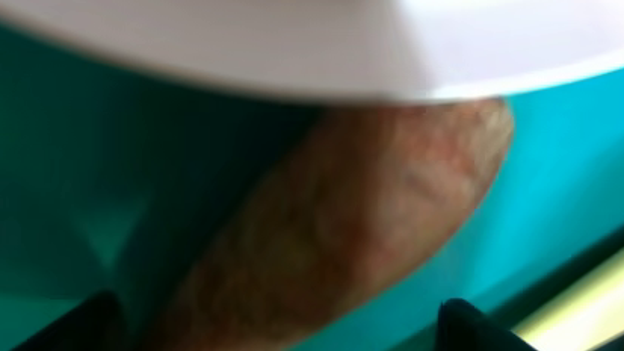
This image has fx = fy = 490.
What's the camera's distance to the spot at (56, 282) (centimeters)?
The camera is 9.9 cm from the spot at (56, 282).

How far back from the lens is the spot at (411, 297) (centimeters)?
Estimated at 11.3 cm.

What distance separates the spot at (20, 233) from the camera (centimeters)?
That's 9.2 cm.

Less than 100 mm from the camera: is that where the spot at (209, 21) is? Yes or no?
Yes.

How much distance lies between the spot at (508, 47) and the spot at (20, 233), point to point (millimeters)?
Close to 91 mm.

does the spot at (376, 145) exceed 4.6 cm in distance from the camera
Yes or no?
Yes.

